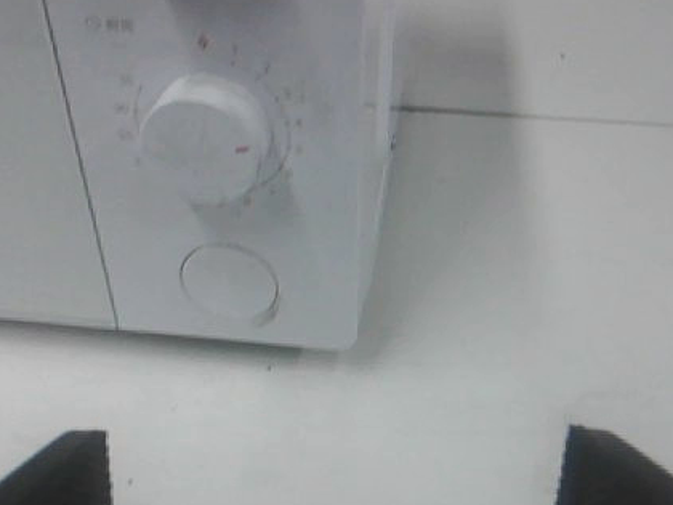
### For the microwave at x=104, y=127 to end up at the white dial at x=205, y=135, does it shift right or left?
right

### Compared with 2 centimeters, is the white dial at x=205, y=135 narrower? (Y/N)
N

